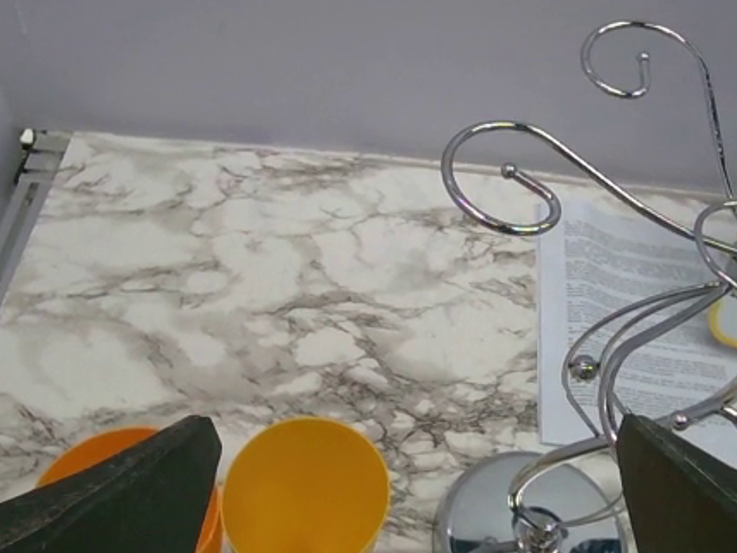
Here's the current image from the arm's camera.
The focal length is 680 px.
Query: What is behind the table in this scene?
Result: There is a plain greyish wall or panel behind the table.
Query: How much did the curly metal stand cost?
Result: Can't tell from the photo.
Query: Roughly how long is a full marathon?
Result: About 42.2 kilometres.
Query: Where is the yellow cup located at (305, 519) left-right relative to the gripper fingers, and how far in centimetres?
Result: 8 centimetres left
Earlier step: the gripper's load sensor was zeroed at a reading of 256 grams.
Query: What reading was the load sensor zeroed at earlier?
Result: It was zeroed at a reading of 256 grams.
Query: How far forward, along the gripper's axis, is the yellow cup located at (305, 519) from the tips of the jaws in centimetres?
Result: Around 10 centimetres
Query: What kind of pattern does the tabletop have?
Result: It has a marble-like pattern of grey-brown veins on white.
